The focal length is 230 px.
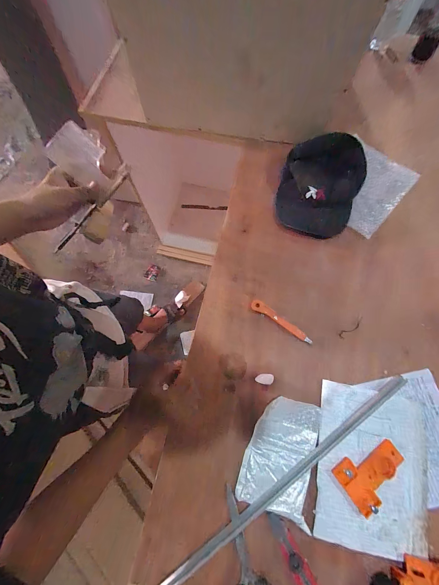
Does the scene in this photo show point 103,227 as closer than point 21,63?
No

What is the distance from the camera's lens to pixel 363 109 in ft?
2.723

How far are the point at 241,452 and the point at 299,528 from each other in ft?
0.479

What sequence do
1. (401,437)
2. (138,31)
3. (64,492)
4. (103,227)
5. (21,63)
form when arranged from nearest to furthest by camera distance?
(64,492)
(401,437)
(138,31)
(21,63)
(103,227)

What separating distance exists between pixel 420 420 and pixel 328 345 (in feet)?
0.677

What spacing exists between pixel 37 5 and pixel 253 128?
2.341 ft

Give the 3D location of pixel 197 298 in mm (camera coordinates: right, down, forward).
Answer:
(-133, 38, 1435)

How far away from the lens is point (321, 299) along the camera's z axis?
0.498 metres

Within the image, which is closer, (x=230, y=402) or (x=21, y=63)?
(x=230, y=402)

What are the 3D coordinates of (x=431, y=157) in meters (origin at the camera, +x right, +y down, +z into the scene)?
(0.549, -0.348, 0.602)

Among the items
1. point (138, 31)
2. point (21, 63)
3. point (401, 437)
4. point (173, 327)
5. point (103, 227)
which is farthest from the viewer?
point (103, 227)

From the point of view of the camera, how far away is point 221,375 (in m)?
0.466

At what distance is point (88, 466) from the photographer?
0.363m

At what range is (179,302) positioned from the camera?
4.664 feet

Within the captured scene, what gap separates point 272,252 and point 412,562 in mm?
573

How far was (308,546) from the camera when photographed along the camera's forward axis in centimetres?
38.9

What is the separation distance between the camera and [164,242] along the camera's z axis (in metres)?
1.609

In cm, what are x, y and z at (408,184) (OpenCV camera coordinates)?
(47.5, -27.3, 58.7)

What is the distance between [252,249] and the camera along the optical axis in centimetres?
53.9

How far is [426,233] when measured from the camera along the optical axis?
586 mm

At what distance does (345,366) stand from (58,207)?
0.600 m

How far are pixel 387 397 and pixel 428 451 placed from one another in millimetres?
118

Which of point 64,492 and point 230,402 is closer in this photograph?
point 64,492
